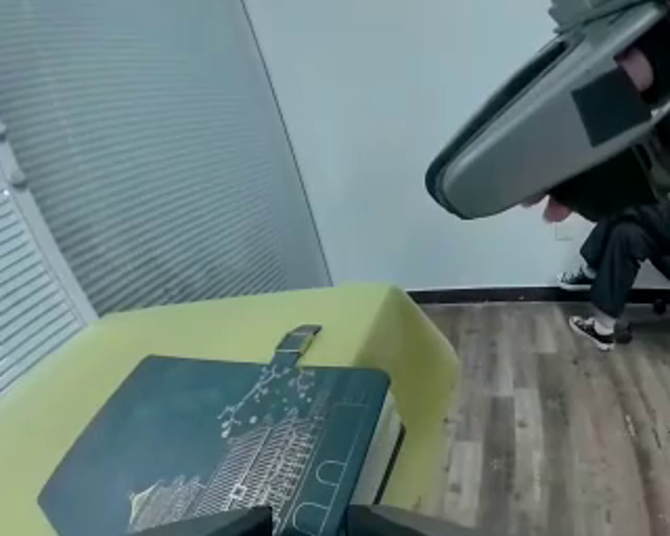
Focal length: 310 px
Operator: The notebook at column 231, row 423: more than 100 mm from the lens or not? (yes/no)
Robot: yes
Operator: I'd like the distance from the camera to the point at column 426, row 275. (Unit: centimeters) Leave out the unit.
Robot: 151.6
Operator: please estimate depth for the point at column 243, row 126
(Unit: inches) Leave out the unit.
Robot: 43.7
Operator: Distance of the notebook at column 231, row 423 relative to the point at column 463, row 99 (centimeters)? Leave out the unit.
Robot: 142.7
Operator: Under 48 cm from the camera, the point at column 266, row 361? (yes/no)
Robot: yes
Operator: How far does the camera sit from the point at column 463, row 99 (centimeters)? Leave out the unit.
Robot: 120.8
